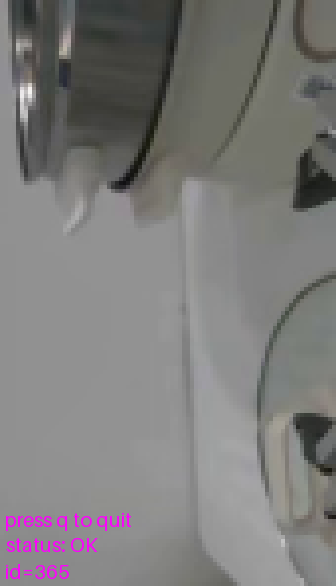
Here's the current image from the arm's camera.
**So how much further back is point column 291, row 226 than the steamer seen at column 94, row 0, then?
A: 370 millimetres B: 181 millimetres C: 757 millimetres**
B

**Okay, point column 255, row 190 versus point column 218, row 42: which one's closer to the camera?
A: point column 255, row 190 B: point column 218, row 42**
B

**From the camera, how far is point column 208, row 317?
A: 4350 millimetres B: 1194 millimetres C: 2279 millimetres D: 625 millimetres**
D

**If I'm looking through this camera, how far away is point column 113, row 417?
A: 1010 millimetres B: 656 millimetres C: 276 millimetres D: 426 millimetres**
B

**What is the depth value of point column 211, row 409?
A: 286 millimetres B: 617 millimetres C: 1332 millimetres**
B

